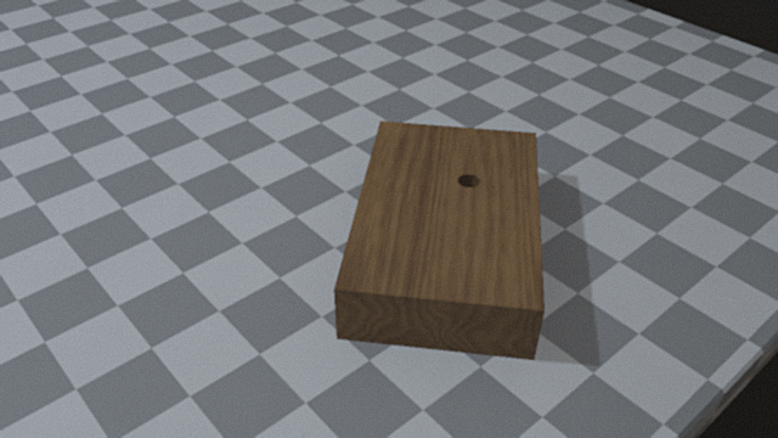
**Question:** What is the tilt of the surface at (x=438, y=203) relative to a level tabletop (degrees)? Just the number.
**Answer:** 0

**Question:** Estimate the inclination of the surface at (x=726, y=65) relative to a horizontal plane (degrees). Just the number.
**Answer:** 0

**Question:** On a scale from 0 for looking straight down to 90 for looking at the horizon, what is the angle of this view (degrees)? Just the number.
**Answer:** 51

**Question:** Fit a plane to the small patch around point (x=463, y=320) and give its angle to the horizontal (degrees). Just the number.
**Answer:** 90

